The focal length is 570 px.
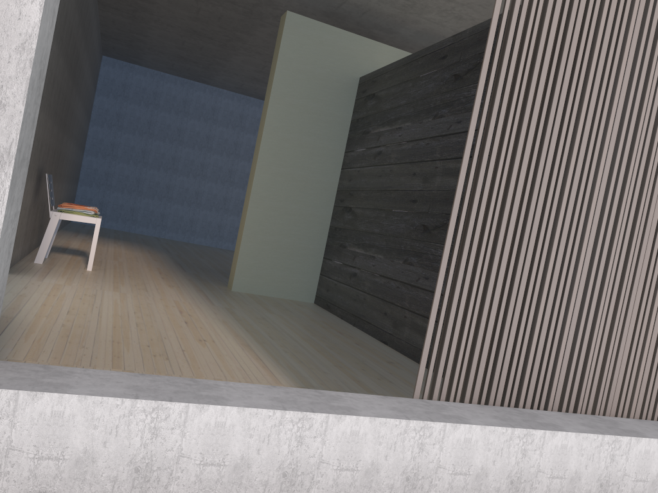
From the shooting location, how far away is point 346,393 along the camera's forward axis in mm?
1562

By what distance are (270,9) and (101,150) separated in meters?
4.90

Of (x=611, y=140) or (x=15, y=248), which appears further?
(x=15, y=248)

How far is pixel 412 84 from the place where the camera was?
13.9 feet

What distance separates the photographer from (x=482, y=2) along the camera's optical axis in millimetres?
4634

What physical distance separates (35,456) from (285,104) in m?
4.27

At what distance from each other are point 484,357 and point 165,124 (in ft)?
29.3

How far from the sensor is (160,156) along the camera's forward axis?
975cm

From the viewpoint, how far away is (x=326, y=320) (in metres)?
4.49

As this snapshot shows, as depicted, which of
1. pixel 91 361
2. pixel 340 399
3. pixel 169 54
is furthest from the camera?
pixel 169 54

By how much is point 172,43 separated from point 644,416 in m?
7.40

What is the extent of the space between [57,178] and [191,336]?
3777 mm

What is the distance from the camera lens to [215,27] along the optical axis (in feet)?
21.9

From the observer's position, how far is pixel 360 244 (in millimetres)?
4602

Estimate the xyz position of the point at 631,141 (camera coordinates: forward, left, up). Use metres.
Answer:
(1.91, -1.02, 0.35)

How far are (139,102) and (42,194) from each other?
5.08 metres

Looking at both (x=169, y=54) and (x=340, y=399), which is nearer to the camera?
(x=340, y=399)

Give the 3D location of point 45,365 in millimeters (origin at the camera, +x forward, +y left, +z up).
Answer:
(1298, 645, -271)

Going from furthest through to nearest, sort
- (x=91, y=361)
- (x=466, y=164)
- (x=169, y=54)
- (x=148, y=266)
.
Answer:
(x=169, y=54), (x=148, y=266), (x=91, y=361), (x=466, y=164)

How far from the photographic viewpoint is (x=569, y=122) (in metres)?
1.80

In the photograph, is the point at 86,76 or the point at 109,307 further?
the point at 86,76

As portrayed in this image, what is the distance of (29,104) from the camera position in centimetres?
111

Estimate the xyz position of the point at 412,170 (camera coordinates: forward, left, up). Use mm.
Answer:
(4020, -587, 537)
